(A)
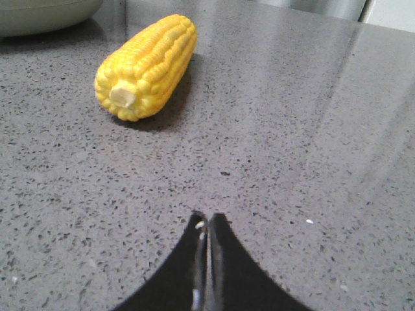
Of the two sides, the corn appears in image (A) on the left.
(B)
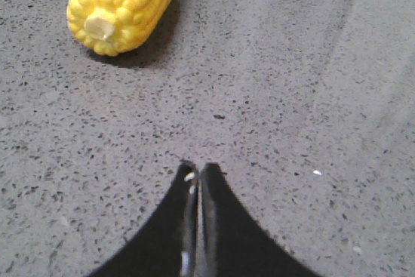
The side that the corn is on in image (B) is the left.
